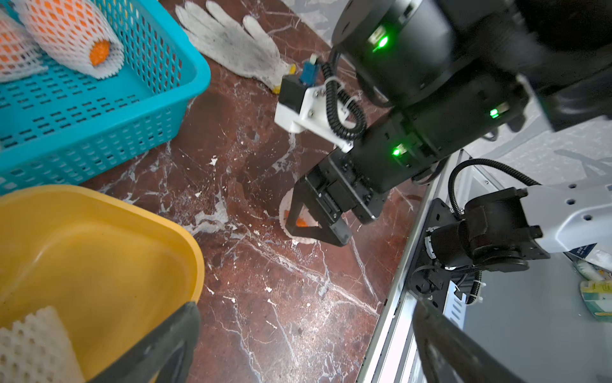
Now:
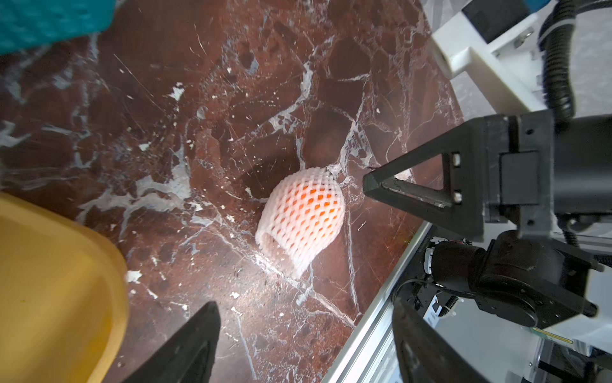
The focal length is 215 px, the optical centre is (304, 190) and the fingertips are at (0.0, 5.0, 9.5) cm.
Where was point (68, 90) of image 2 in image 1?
[157, 171]
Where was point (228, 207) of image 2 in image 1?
[254, 225]
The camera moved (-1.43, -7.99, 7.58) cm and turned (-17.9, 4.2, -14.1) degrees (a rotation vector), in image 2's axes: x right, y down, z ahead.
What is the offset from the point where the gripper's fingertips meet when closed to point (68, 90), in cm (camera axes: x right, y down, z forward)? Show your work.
Match in image 1: (157, 171)
Lens distortion: small
Corrected for the turn = (157, 171) rotated by (17.9, -4.2, 14.1) degrees = (134, 51)
Disparity in x = 134 - 68 = 66 px
Pixels from centre = 134 - 304 = -170 px
Depth = (focal length * move right - pixels from centre * move ahead) / disparity = (215 * (-1.43) - (-170) * 7.58) / 66 = (-307.45 - (-1288.6)) / 66 = 981.15 / 66 = 14.9 cm
Right of the camera ≈ -16.5 cm
Down from the camera ≈ -6.5 cm
From the fingertips = (right, down, depth) - fingertips = (-16.5, -6.5, 14.9) - (0.0, 5.0, 9.5) = (-16.5, -11.5, 5.4) cm
If I closed now, would that point be between the fingertips? no
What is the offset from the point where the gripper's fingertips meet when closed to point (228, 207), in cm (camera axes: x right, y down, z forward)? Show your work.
Match in image 1: (254, 225)
Lens distortion: small
Corrected for the turn = (254, 225) rotated by (17.9, -4.2, 14.1) degrees = (238, 142)
Disparity in y = 142 - 207 = -65 px
Pixels from centre = 142 - 190 = -48 px
Depth = (focal length * move down - pixels from centre * move ahead) / disparity = (215 * (-7.99) - (-48) * 7.58) / (-65) = (-1717.85 - (-363.84)) / (-65) = -1354.01 / (-65) = 20.8 cm
Right of the camera = (x - centre x) * depth / focal length = (228 - 304) * 20.8 / 215 = -7.4 cm
Down from the camera = (y - centre y) * depth / focal length = (207 - 190) * 20.8 / 215 = 1.6 cm
From the fingertips = (right, down, depth) - fingertips = (-7.4, 1.6, 20.8) - (0.0, 5.0, 9.5) = (-7.4, -3.4, 11.3) cm
If I closed now, would that point be between the fingertips? no
